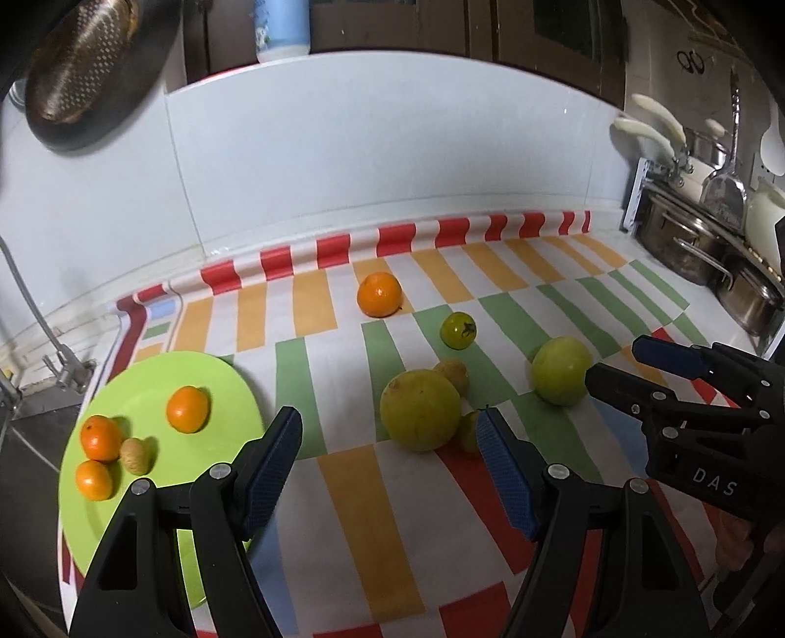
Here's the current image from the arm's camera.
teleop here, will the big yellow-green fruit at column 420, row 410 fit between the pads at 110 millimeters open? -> yes
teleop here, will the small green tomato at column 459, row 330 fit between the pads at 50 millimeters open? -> yes
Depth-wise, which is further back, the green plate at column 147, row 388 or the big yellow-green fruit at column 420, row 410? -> The green plate.
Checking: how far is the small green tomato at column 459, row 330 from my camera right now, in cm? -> It's 22.7 centimeters away.
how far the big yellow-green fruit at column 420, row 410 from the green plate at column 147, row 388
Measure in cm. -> Around 23.5 centimeters.
